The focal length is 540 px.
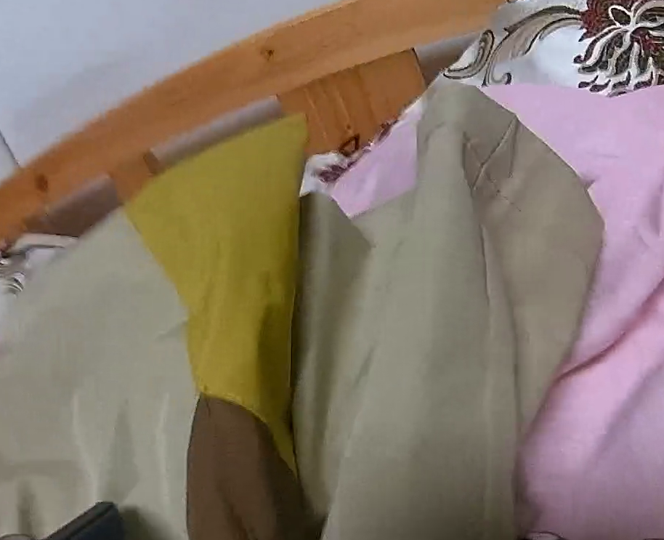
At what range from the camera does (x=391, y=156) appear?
1.006ft

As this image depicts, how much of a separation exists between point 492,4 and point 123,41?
1.154 ft

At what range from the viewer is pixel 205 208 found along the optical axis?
0.564 ft

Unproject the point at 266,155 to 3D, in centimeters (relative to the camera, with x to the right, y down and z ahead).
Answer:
(-2.2, -4.1, 18.7)

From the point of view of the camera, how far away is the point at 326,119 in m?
0.430

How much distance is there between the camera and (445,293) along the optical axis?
0.102m

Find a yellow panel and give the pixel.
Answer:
(234, 283)

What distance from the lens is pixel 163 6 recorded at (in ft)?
1.540

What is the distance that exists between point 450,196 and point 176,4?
0.462 m

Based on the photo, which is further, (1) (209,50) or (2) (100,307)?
(1) (209,50)

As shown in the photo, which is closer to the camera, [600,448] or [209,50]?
[600,448]

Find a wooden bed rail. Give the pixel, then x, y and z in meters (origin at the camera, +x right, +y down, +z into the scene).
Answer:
(197, 73), at (-0.107, -0.171, 0.427)

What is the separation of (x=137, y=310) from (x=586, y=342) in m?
0.136

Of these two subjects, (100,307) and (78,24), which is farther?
(78,24)

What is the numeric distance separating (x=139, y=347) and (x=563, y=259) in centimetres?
11.8

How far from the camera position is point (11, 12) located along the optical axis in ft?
1.592

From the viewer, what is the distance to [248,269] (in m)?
0.144

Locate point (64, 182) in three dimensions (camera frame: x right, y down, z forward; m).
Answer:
(-0.268, -0.101, 0.501)

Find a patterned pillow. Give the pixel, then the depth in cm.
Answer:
(633, 29), 20.1 cm

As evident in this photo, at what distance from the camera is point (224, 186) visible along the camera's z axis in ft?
0.586
